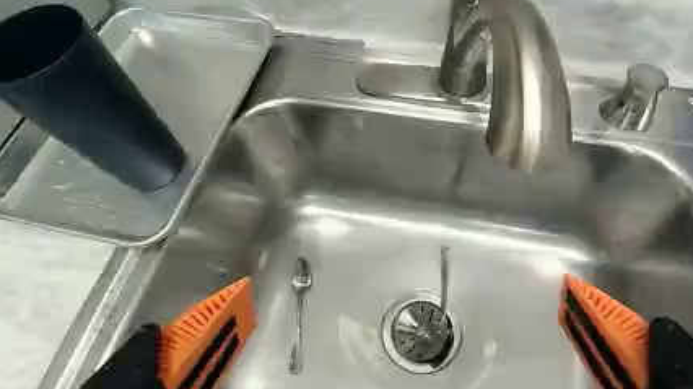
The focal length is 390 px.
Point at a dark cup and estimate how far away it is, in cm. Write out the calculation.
Pixel: (90, 100)
Edge pixels: (57, 138), (114, 57)
Span in the image = √((114 - 57)² + (138 - 57)²) = 99 px
True span ≈ 8.4 cm
Depth = focal length × true span / span in the image = 390 × 8.4 / 99 = 33.1 cm
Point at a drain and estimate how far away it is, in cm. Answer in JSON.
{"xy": [420, 337], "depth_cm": 55.4}
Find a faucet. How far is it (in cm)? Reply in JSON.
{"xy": [521, 83], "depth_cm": 22.4}
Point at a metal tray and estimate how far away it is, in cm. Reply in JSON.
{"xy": [204, 36], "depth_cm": 53.5}
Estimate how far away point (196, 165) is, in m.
0.432
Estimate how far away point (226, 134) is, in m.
0.445
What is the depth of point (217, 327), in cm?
14.6
